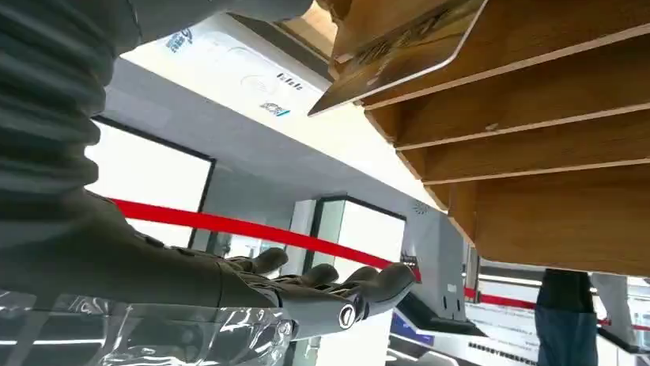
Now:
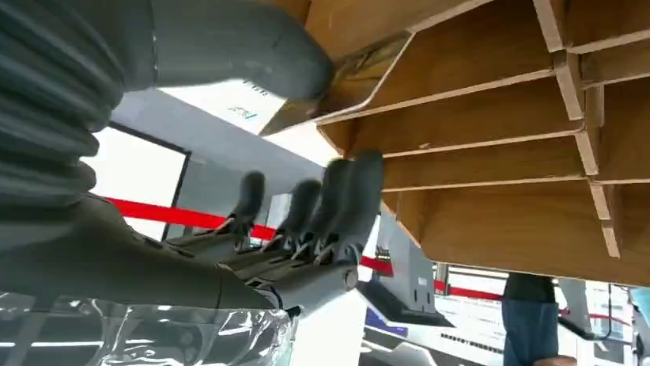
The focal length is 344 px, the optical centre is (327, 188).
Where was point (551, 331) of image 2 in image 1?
[589, 342]
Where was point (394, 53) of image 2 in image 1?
[471, 10]
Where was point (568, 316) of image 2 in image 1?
[608, 327]
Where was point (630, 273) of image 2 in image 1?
out of view
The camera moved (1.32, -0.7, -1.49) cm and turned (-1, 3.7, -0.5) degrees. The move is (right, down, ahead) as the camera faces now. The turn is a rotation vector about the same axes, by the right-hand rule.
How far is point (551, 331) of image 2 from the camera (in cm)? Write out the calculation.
Match in image 1: (589, 342)
Lens distortion: small
With the camera's turn undone = (589, 342) rotated by (1, -3.7, 0.5) degrees = (553, 330)
Parallax in x = 553 - 551 = 2 px, too small to triangulate
Depth by eye ≈ 215.2 cm
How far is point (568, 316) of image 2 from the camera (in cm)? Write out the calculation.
Match in image 1: (608, 327)
Lens distortion: small
With the camera's turn undone = (608, 327) rotated by (1, -3.7, 0.5) degrees = (570, 316)
Parallax in x = 570 - 568 = 2 px, too small to triangulate
Depth by eye ≈ 265.0 cm
